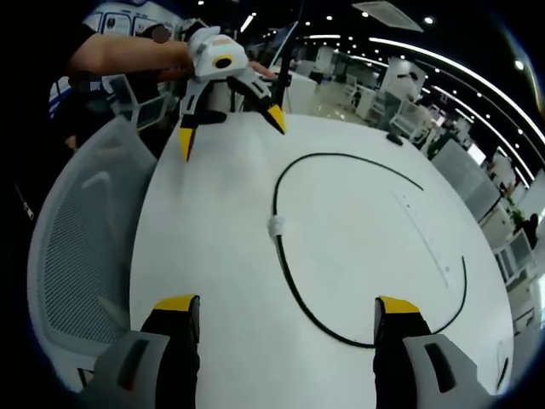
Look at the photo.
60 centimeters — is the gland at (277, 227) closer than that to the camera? yes
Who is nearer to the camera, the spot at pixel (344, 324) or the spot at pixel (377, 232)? the spot at pixel (344, 324)
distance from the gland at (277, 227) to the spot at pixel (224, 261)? 10 centimeters
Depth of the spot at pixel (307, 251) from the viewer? 27 centimeters
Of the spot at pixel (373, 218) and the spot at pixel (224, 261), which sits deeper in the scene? the spot at pixel (373, 218)
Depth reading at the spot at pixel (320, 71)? 382 centimeters
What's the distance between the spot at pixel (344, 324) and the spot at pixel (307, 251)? 12 centimeters
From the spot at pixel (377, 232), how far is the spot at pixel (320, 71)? 536 centimeters
